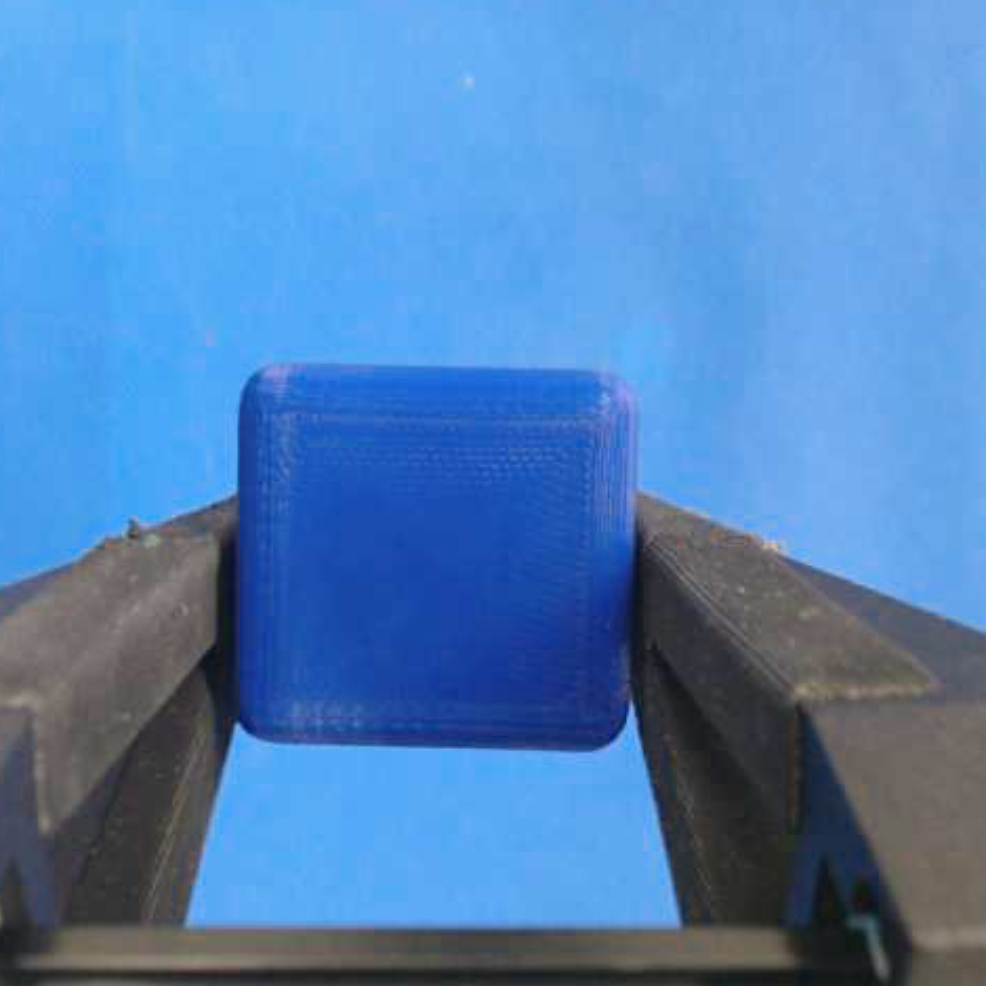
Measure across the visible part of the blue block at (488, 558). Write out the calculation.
Actual size ≈ 3.9 cm
Opposite edges: (238, 553), (631, 561)
Size in pixels = √((631 - 238)² + (561 - 553)²) = 393 px
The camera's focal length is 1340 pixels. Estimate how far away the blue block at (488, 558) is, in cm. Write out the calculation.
Distance = focal length × actual size / size in pixels = 1340 × 3.9 / 393 = 13.3 cm
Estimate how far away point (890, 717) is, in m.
0.090
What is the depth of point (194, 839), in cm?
13.5
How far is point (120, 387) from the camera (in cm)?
26.8
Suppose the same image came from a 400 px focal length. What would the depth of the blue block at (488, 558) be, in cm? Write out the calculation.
Distance = focal length × actual size / size in pixels = 400 × 3.9 / 393 = 4.0 cm
